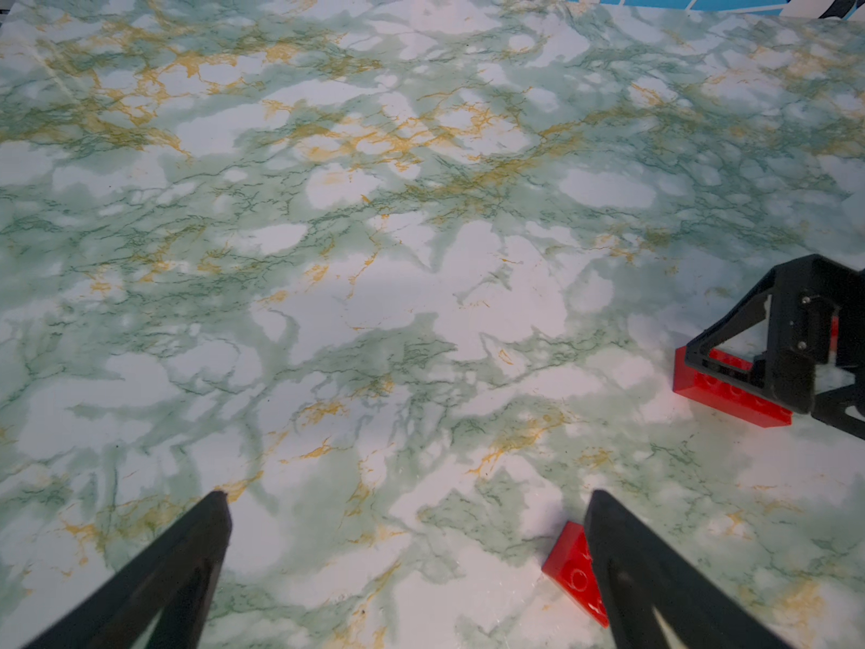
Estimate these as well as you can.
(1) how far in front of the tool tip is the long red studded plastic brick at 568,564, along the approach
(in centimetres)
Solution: 5.4
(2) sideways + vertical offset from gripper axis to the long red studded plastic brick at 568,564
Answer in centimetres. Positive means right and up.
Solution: [9.1, -11.9]
